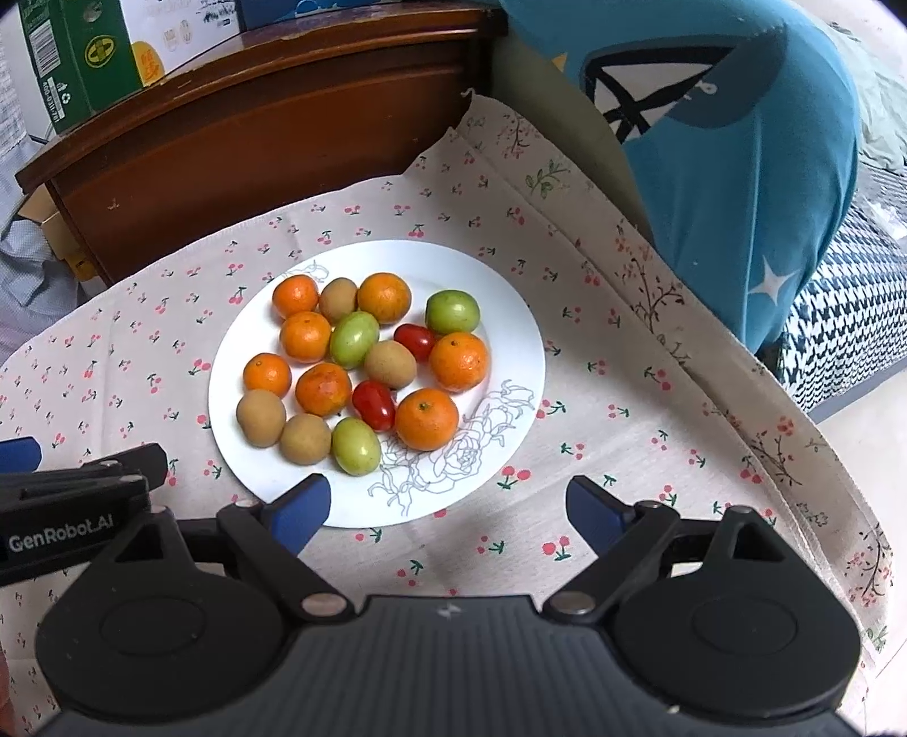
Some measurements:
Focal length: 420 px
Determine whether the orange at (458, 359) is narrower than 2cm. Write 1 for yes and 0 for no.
0

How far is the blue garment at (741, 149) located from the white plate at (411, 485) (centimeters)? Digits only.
21.5

